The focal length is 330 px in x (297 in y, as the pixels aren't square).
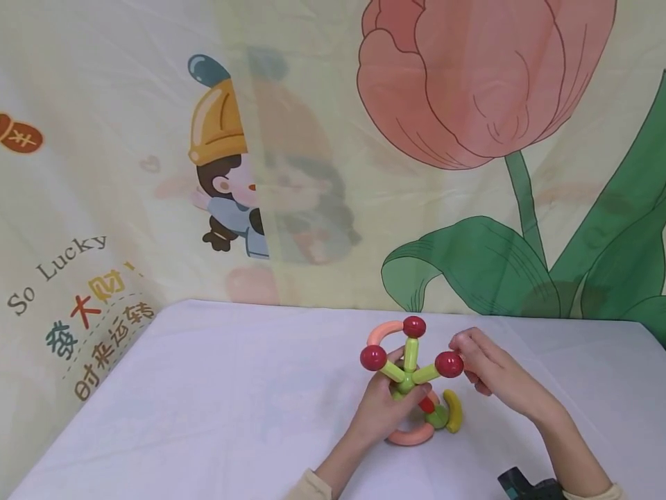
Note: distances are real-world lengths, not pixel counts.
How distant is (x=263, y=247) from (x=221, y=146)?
0.669ft

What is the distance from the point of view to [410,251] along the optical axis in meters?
0.567

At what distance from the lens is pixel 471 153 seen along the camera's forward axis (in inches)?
17.68

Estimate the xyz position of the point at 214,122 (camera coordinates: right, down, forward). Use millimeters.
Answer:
(-165, -200, 484)

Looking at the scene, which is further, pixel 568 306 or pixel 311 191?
pixel 568 306

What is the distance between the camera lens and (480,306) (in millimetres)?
643

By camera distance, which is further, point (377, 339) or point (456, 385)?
point (456, 385)

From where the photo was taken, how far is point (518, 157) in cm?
44.6

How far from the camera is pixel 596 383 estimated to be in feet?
1.626

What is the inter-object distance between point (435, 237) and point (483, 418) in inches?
12.56

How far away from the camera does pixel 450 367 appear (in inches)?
15.10

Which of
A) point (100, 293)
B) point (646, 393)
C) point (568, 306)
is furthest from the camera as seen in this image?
point (100, 293)

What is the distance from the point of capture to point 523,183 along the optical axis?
1.519 feet

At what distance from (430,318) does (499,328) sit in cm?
13.5

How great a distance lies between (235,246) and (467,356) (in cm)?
44.9

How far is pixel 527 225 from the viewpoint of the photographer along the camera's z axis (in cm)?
51.7

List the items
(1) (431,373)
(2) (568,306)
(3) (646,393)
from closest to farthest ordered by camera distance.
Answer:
(1) (431,373)
(3) (646,393)
(2) (568,306)

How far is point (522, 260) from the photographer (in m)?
0.566

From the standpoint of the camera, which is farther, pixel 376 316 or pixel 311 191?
pixel 376 316

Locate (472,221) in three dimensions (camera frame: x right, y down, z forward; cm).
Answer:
(23.2, -5.2, 52.1)

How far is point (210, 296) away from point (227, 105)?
1.446ft

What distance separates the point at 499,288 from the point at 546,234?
0.482ft

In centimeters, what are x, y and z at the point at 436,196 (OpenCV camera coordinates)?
(16.4, -9.3, 49.9)
